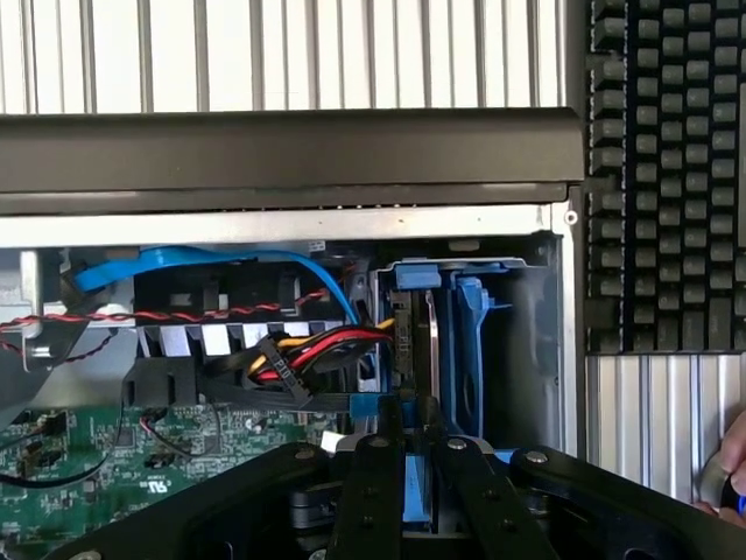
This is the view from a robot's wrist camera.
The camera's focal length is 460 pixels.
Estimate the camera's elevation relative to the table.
About 13.3 inches
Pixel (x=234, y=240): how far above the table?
About 6.9 inches
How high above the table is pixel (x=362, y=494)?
About 10.0 inches
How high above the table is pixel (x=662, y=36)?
About 1.4 inches
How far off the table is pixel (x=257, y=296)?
About 4.4 inches
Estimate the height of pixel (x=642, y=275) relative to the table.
About 1.5 inches
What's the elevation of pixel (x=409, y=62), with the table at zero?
About 0.0 inches
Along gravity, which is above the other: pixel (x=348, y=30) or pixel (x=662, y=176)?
Pixel (x=662, y=176)
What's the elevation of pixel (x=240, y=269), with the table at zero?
About 4.3 inches
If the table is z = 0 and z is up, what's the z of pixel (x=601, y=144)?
About 1.3 inches
